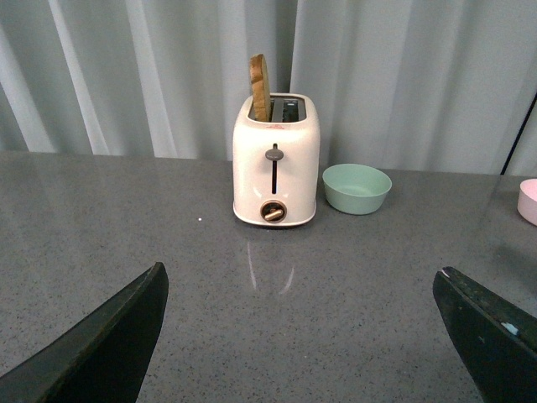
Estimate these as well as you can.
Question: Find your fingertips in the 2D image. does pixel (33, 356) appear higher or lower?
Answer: Lower.

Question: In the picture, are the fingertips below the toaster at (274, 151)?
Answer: Yes.

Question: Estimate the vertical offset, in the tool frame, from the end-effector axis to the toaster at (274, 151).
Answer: Down by 9.0 cm.

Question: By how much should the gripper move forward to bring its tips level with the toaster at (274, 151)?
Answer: Approximately 34.4 cm.

